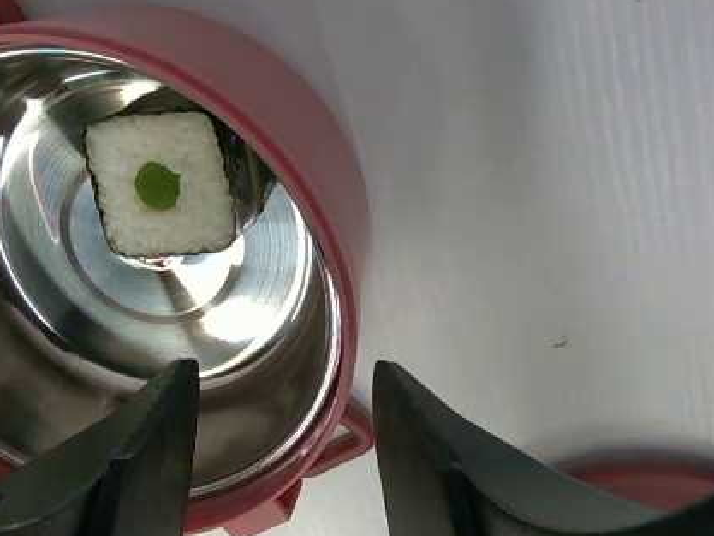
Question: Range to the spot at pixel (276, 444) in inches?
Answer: 7.5 in

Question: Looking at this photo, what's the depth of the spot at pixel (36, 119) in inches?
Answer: 7.8 in

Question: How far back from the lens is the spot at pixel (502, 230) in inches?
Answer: 8.4 in

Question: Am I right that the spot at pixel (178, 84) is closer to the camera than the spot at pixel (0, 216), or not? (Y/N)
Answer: Y

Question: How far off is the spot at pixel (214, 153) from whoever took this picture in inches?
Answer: 7.1 in

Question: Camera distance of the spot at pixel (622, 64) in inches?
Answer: 7.6 in

